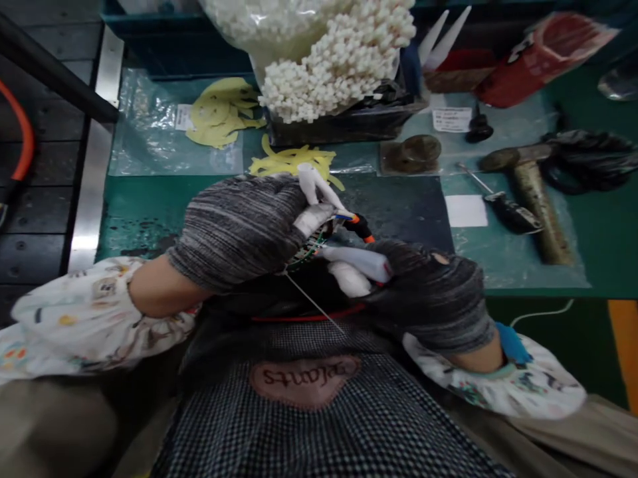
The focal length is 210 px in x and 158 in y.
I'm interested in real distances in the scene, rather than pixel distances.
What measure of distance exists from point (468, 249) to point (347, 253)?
9.12 inches

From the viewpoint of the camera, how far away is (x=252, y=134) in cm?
30.9

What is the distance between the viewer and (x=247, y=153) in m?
0.301

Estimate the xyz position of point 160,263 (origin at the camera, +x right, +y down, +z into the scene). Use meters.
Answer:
(-0.119, 0.025, 0.136)

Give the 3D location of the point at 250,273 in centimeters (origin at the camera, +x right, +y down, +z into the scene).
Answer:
(-5.0, 3.3, 14.2)

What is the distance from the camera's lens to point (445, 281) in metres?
0.150

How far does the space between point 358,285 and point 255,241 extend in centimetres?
9.4

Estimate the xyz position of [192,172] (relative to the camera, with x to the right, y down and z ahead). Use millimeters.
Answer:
(-190, -134, 283)

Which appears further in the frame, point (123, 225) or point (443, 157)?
point (443, 157)

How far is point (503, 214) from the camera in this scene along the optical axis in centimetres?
34.2

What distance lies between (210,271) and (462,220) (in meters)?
0.345

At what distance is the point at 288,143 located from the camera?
305mm

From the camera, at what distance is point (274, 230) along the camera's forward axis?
0.430 feet

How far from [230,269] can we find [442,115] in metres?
0.423

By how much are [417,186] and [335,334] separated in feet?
1.046

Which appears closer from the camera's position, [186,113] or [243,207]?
[243,207]

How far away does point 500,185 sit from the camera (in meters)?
0.364

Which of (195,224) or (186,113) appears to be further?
(186,113)

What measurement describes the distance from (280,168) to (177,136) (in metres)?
0.180

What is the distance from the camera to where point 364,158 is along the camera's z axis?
329mm

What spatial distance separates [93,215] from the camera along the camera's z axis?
257 millimetres
